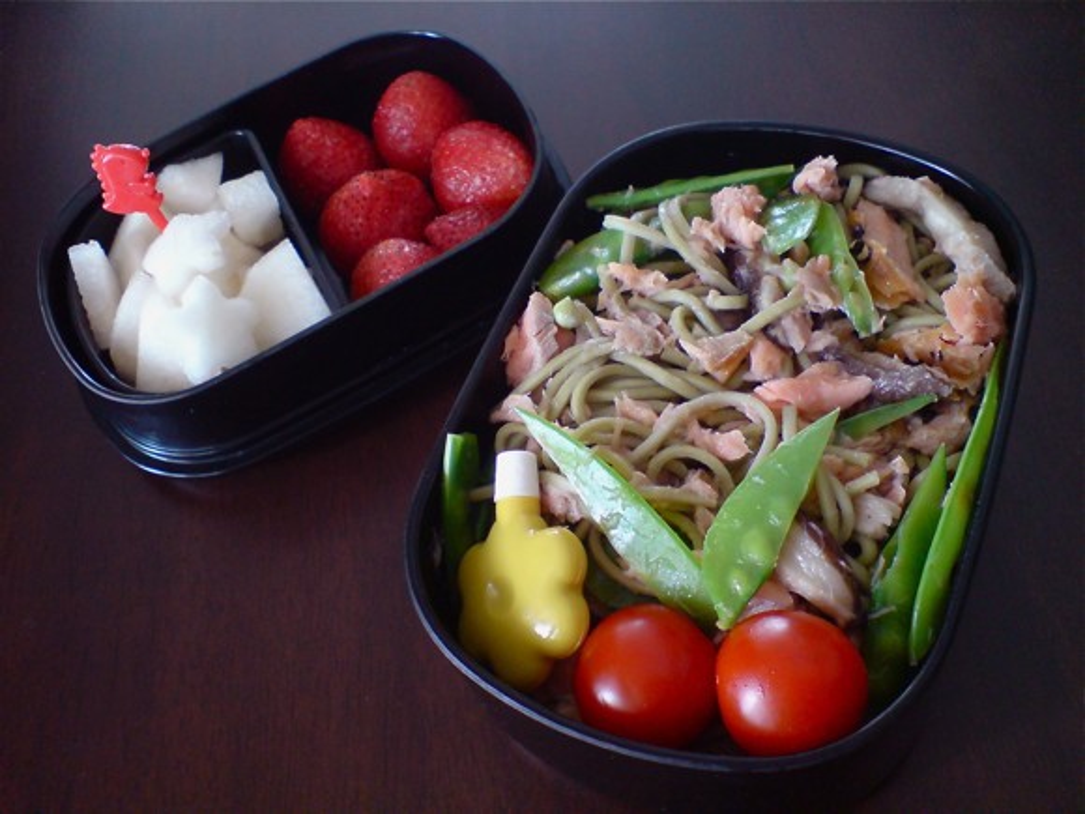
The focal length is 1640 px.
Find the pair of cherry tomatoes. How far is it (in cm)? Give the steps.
Position in the image: (730, 680)
Edge pixels: (577, 672), (865, 687)
Span in the image = √((865 - 577)² + (687 - 672)²) = 288 px
Real span ≈ 5.4 cm
Distance = focal length × real span / span in the image = 1640 × 5.4 / 288 = 30.8 cm
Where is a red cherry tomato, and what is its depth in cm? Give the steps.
Position in the image: (788, 683)
Edge pixels: (717, 676), (865, 691)
Span in the image = √((865 - 717)² + (691 - 676)²) = 149 px
Real span ≈ 2.7 cm
Distance = focal length × real span / span in the image = 1640 × 2.7 / 149 = 29.7 cm
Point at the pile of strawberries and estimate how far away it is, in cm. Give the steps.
Position in the image: (403, 180)
Edge pixels: (298, 208), (522, 145)
Span in the image = √((522 - 298)² + (208 - 145)²) = 233 px
Real span ≈ 5.8 cm
Distance = focal length × real span / span in the image = 1640 × 5.8 / 233 = 40.8 cm
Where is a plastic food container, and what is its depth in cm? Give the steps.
Position in the image: (352, 328)
Edge pixels: (105, 433), (520, 100)
Span in the image = √((520 - 105)² + (433 - 100)²) = 532 px
Real span ≈ 12.3 cm
Distance = focal length × real span / span in the image = 1640 × 12.3 / 532 = 37.9 cm
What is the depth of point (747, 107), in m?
0.460
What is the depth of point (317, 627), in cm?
35.9
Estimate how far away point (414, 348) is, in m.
0.389
